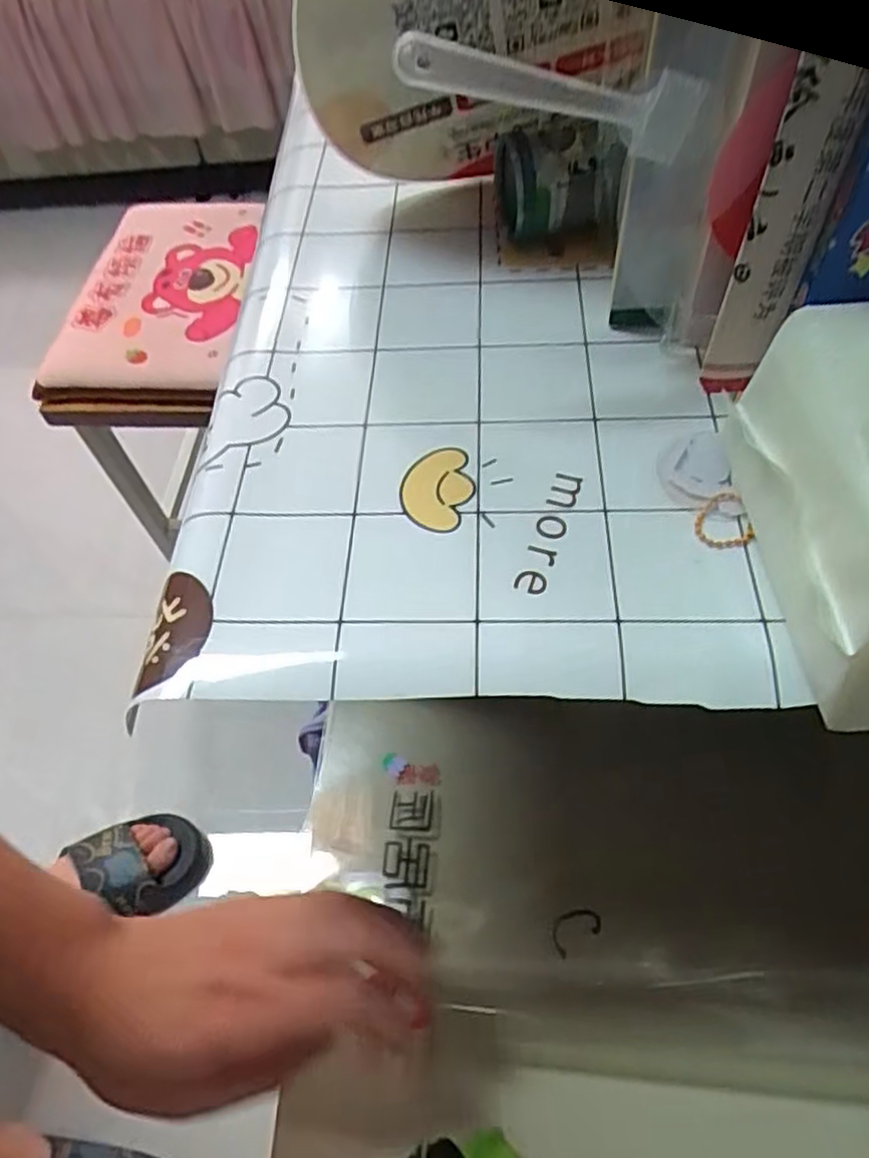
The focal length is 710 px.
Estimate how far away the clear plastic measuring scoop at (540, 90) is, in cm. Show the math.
Edge pixels: (400, 38), (694, 126)
Actual span: about 10.0 cm
Span in the image = sqrt((694 - 400)^2 + (126 - 38)^2) = 307 px
Depth = focal length * actual span / span in the image = 710 * 10.0 / 307 = 23.1 cm
